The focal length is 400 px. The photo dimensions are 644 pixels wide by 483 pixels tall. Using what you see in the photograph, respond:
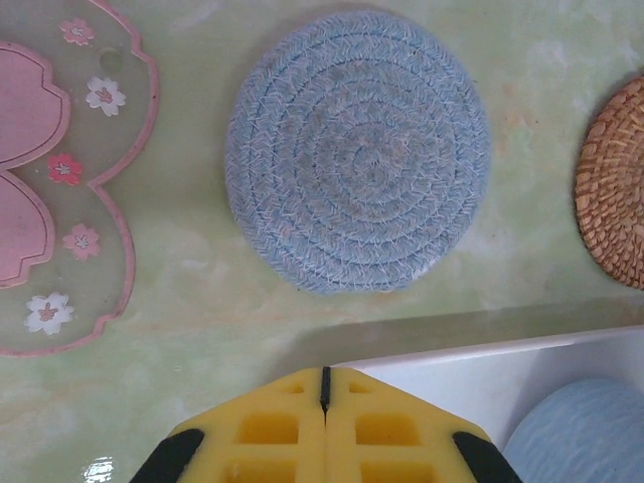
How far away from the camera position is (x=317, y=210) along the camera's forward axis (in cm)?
14.7

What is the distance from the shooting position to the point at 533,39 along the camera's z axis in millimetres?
170

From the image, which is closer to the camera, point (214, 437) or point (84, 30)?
point (214, 437)

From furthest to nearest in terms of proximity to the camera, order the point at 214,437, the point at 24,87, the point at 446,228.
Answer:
1. the point at 446,228
2. the point at 24,87
3. the point at 214,437

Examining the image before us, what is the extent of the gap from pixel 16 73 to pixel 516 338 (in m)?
0.220

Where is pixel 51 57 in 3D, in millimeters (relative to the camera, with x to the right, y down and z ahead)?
(-86, -58, 124)

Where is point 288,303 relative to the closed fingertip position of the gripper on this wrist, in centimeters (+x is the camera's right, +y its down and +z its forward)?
(-1.4, -0.6, 5.9)

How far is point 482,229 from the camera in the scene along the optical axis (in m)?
0.174

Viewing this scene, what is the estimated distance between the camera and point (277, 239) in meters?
0.145

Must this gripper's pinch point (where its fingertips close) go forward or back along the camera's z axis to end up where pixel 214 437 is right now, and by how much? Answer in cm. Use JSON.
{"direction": "back", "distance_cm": 3.4}

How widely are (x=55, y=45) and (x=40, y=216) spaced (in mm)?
55

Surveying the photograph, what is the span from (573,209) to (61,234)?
21.2cm

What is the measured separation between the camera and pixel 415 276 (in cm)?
16.1

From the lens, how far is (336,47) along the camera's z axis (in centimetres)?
14.2

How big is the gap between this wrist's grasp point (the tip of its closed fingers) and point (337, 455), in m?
0.038

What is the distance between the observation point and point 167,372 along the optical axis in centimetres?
14.6

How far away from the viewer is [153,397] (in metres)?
0.146

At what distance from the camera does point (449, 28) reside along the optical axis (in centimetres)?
15.9

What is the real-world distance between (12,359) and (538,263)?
0.702ft

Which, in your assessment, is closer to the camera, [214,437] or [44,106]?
[214,437]

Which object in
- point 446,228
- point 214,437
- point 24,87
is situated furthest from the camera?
point 446,228

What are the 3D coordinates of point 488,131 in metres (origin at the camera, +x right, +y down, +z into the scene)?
(0.068, -0.045, 0.162)

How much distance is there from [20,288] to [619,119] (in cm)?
25.2

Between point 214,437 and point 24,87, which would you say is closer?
point 214,437

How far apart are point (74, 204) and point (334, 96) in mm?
97

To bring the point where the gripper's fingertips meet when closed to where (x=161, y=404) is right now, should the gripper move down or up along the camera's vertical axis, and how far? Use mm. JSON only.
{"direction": "down", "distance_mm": 31}

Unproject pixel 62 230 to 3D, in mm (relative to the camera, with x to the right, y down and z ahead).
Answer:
(-86, -3, 130)
